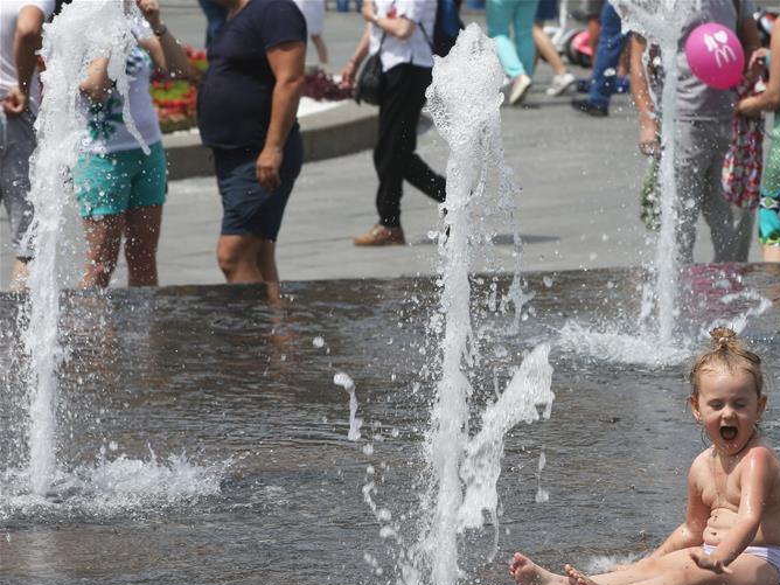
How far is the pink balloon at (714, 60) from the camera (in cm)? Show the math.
Endpoints: (714, 22), (714, 89)
Real size ≈ 27.6 cm
Size in pixels = 89 - 22 = 67 px
Focal length ≈ 4280 px
Depth = focal length * real size / size in pixels = 4280 * 27.6 / 67 = 1763.1 cm
